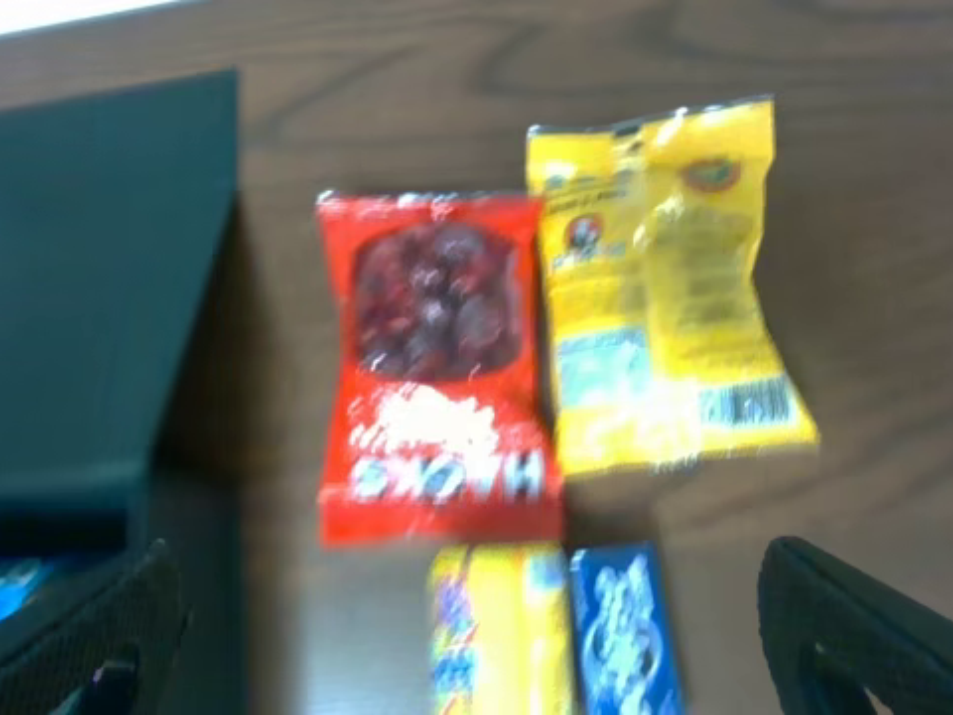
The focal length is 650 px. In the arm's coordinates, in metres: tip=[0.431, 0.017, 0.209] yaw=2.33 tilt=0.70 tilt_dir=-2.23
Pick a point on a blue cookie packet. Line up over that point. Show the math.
Blue cookie packet: at (628, 658)
Going straight down, the gripper lands at: (516, 554)
Gap right in the picture ~ 0.044 m
Gap up in the picture ~ -0.042 m
Picture right, in the arm's axes = (cos(yaw), sin(yaw)) = (cos(2.33), sin(2.33)) = (-0.688, 0.725)
Picture up, in the arm's axes = (-sin(yaw), cos(yaw)) = (-0.725, -0.688)
Move = gap right * picture right + gap up * picture up = 0.044 * (-0.688, 0.725) + (-0.042) * (-0.725, -0.688) = (0.000, 0.061) m
Goal = tip + move = (0.431, 0.017) + (0.000, 0.061) = (0.431, 0.078) m
Distance to move = sqrt(0.000**2 + 0.061**2) = 0.061 m
Lined up to begin with (within 0.02 m)? 0.061 >= 0.02, so no
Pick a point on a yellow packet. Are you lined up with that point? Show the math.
Yellow packet: at (676, 394)
Going straight down, the gripper lands at: (516, 554)
Gap right in the picture ~ 0.068 m
Gap up in the picture ~ 0.065 m
Picture right, in the arm's axes = (cos(yaw), sin(yaw)) = (cos(2.33), sin(2.33)) = (-0.688, 0.725)
Picture up, in the arm's axes = (-sin(yaw), cos(yaw)) = (-0.725, -0.688)
Move = gap right * picture right + gap up * picture up = 0.068 * (-0.688, 0.725) + 0.065 * (-0.725, -0.688) = (-0.094, 0.005) m
Goal = tip + move = (0.431, 0.017) + (-0.094, 0.005) = (0.337, 0.022) m
Distance to move = sqrt((-0.094)**2 + 0.005**2) = 0.094 m
Lined up (within 0.02 m)? 0.094 >= 0.02, so no
